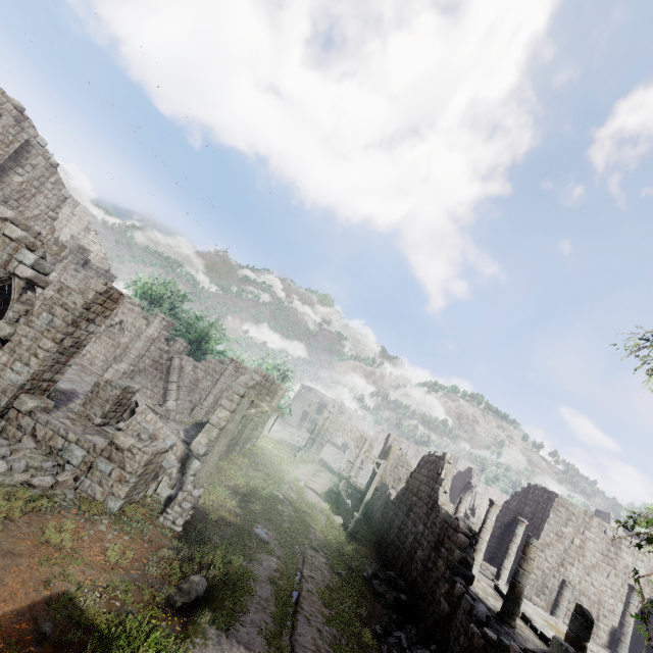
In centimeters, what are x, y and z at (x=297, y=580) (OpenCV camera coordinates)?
(-99, 866, 1116)

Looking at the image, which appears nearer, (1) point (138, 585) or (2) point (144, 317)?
(1) point (138, 585)

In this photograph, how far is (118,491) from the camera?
30.8 ft

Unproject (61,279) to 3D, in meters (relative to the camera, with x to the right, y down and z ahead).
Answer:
(-21.38, -3.83, 26.36)

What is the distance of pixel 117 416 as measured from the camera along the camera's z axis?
15.7 metres

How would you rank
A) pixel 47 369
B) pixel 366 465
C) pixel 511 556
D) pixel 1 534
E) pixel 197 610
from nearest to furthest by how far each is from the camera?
pixel 1 534, pixel 197 610, pixel 47 369, pixel 511 556, pixel 366 465

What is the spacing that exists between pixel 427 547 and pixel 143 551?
1219cm

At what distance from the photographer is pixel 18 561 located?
20.9ft

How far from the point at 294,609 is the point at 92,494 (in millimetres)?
6743

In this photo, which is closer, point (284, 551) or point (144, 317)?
point (284, 551)

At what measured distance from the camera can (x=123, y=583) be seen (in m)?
7.16

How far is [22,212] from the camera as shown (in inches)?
874

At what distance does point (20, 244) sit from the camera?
11672mm

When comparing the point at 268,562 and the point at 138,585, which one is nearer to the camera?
the point at 138,585

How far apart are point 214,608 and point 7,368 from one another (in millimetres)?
9390

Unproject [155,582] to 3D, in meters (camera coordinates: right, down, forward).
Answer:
(-4.07, 6.09, 7.77)

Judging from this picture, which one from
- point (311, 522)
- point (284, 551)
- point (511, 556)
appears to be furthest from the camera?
point (511, 556)

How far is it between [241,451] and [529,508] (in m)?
22.1

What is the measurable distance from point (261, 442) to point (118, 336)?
15739mm

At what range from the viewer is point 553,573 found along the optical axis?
21.6 m

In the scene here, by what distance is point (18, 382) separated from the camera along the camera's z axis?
10.1m

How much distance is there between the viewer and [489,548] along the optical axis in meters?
26.5

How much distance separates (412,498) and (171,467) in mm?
13942
